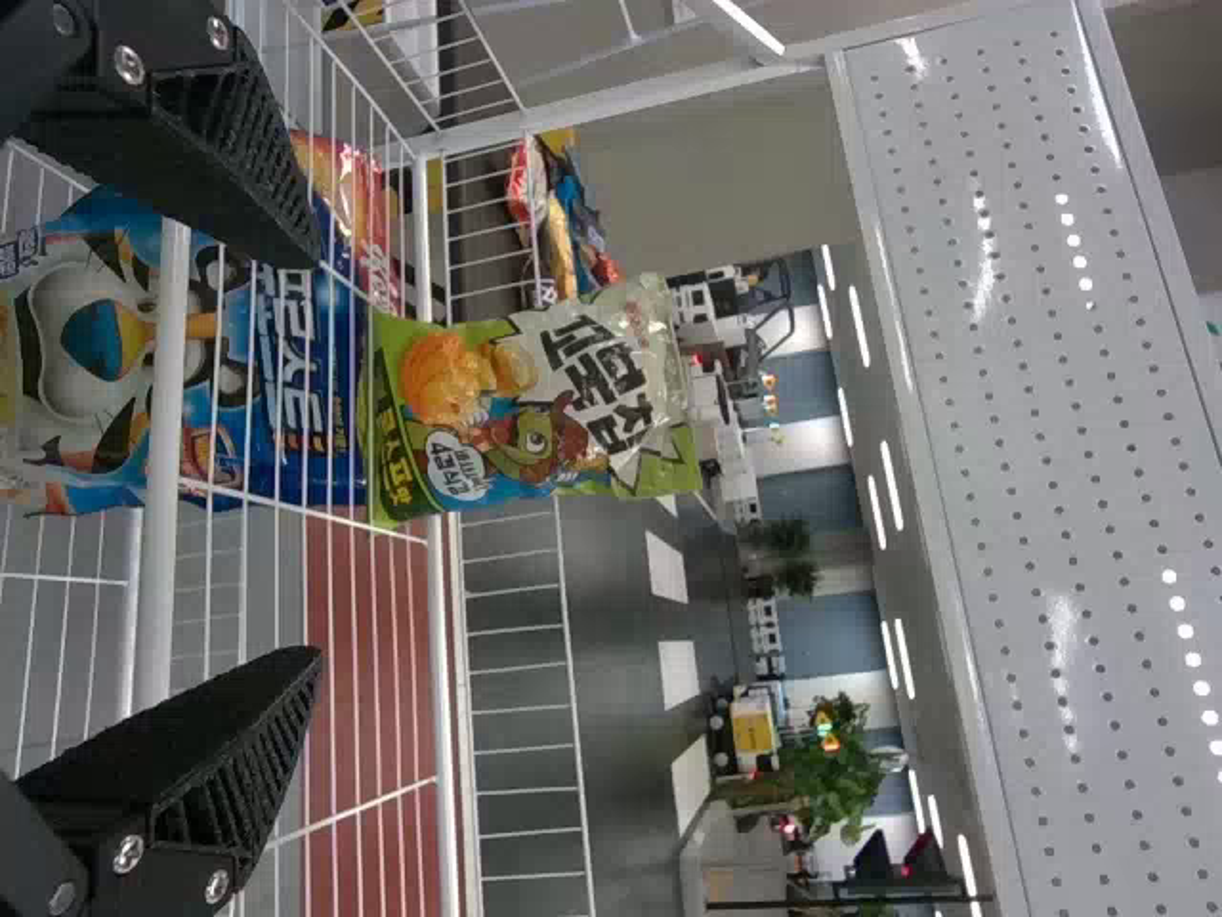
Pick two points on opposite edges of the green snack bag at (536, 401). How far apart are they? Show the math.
Physical span: about 20.1 cm
Edge pixels: (373, 425), (681, 381)
Apparent span = sqrt((681 - 373)^2 + (425 - 381)^2) = 311 px
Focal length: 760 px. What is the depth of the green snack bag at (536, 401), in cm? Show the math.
Depth = focal length * physical span / apparent span = 760 * 20.1 / 311 = 49.1 cm
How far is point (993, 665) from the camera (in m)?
0.438
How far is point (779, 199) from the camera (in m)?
2.174
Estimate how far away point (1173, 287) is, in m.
0.458
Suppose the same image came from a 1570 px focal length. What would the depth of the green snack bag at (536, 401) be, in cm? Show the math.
Depth = focal length * physical span / apparent span = 1570 * 20.1 / 311 = 101.5 cm
